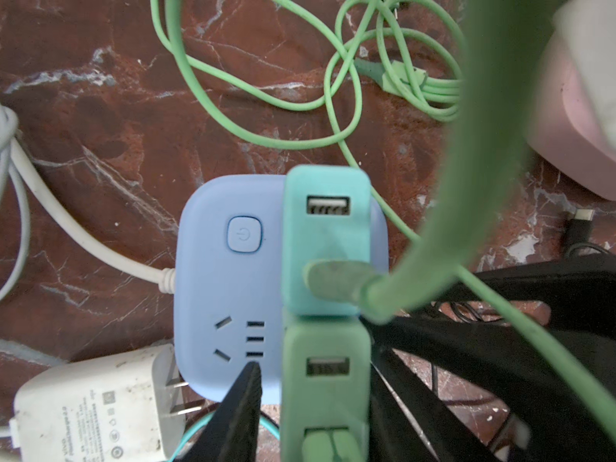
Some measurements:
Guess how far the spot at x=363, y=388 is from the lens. Approx. 7.4 cm
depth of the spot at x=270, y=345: Approx. 11.8 cm
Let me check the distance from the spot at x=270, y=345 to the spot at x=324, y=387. Approx. 5.0 cm
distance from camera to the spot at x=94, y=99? Approx. 14.2 cm
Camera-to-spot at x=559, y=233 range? Approx. 16.3 cm
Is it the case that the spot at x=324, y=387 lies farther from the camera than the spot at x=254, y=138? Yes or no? No
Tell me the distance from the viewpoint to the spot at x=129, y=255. Approx. 14.3 cm
